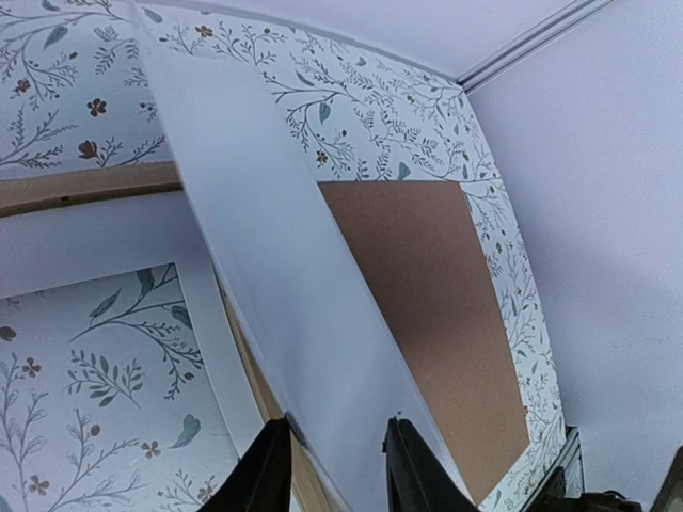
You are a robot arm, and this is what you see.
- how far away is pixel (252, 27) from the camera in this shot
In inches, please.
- About 14 in.
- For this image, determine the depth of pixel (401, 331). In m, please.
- About 0.34 m.
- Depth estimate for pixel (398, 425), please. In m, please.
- About 0.09 m.
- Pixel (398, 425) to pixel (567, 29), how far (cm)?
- About 72 cm.
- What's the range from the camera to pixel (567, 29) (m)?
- About 0.48 m.
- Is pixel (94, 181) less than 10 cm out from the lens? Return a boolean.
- False
